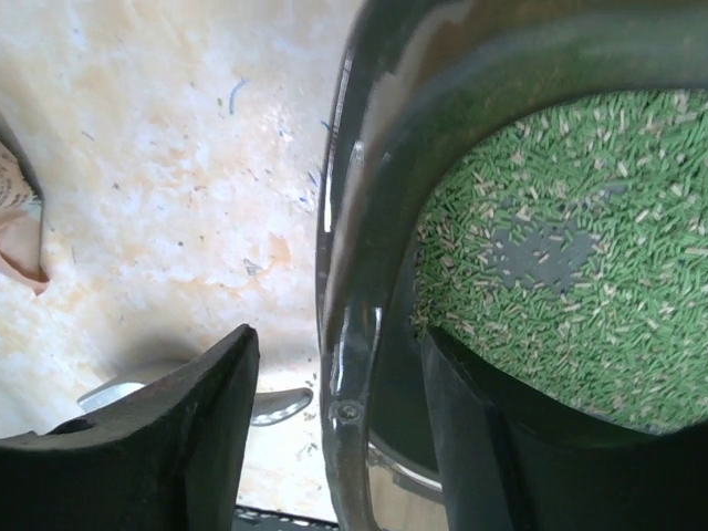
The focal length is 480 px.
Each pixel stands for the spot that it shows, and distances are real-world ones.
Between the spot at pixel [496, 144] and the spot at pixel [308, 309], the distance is 0.148 meters.
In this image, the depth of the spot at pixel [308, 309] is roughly 0.288 meters.
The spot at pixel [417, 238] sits 0.232 meters from the camera.
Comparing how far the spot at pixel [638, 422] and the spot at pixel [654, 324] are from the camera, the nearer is the spot at pixel [654, 324].
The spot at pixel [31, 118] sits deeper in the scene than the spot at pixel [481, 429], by 0.194 meters.
